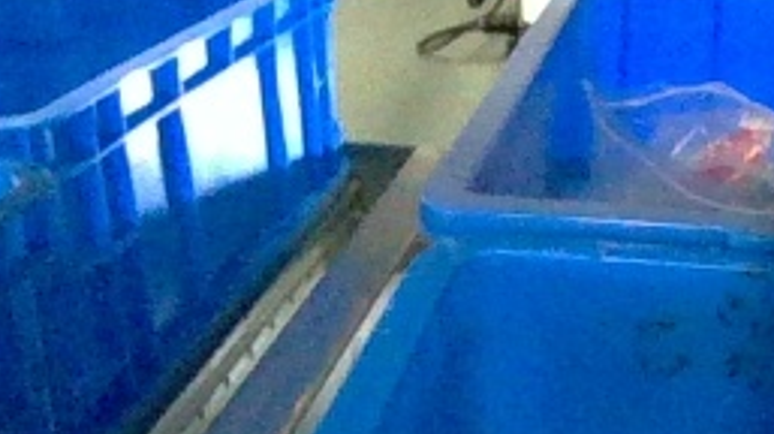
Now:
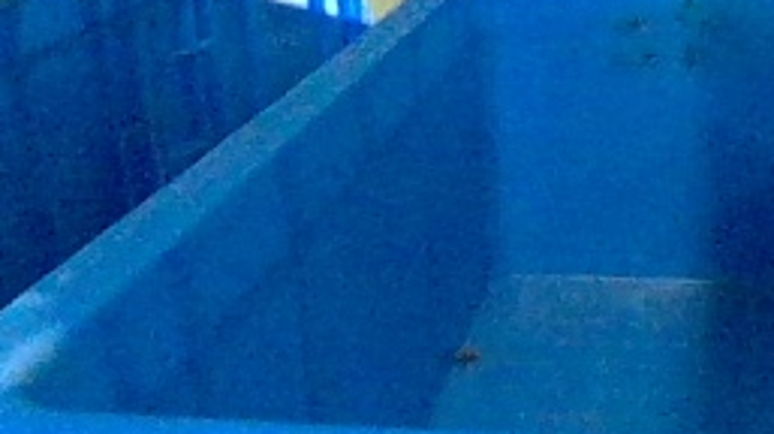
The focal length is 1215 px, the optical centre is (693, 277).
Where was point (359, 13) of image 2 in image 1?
[329, 141]
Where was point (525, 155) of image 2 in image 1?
out of view
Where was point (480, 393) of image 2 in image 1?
out of view
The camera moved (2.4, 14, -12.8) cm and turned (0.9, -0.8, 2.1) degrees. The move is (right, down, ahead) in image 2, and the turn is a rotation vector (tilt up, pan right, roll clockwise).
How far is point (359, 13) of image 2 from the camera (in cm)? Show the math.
In image 1: (329, 141)
Lens distortion: small
With the camera's turn undone = (329, 141) rotated by (-0.9, 0.8, -2.1) degrees = (344, 174)
Disparity in y = 174 - 13 = 161 px
Pixels from centre = 174 - 277 = -103 px
Depth = (focal length · move down - pixels from centre · move ahead) / disparity = (1215 · 14 - (-103) · (-12.8)) / 161 = (17010 - 1318.4) / 161 = 15691.6 / 161 = 97.5 cm
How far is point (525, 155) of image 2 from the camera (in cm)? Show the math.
In image 1: out of view, so can't triangulate
Estimated depth ≈ 58.5 cm
